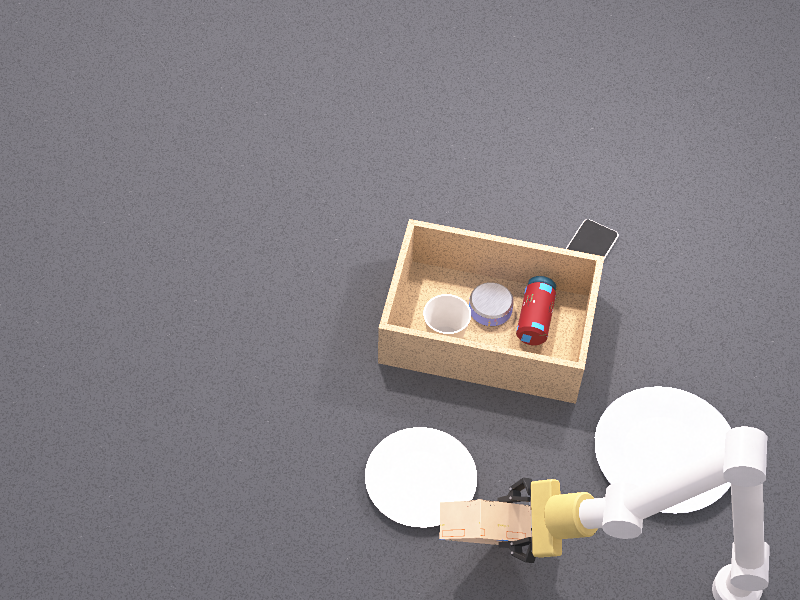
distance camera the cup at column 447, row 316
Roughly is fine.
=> 2.8 meters
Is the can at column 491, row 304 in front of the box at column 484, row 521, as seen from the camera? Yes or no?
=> no
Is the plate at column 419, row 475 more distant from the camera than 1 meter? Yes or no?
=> yes
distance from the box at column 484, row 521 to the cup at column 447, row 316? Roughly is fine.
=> 0.5 meters
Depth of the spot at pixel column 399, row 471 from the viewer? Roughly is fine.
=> 2.6 meters
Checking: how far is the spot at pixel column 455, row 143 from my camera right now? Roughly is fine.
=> 3.0 meters
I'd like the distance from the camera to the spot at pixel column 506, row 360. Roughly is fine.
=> 2.6 meters
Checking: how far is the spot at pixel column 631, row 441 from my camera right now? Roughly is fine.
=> 2.6 meters
